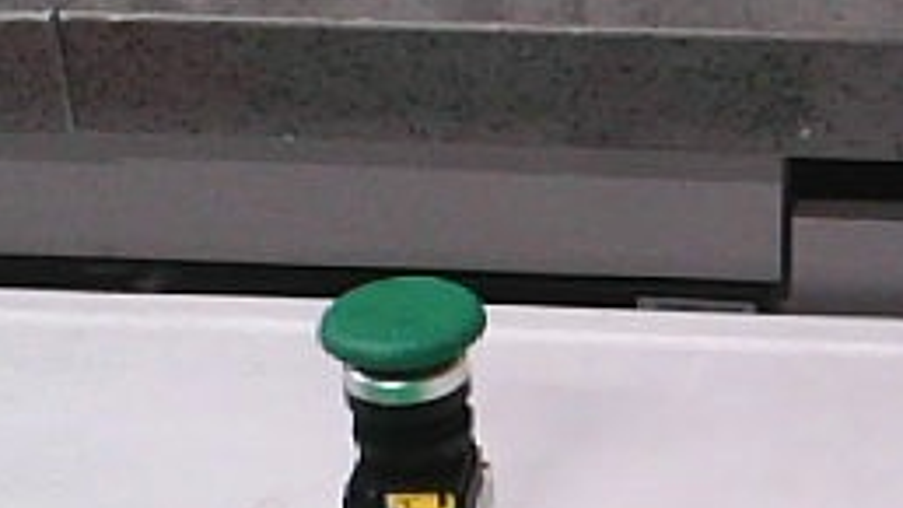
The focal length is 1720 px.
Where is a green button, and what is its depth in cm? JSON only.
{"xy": [390, 327], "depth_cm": 39.4}
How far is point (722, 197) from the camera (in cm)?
55.0
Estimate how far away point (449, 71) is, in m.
0.522
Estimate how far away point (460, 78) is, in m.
0.523
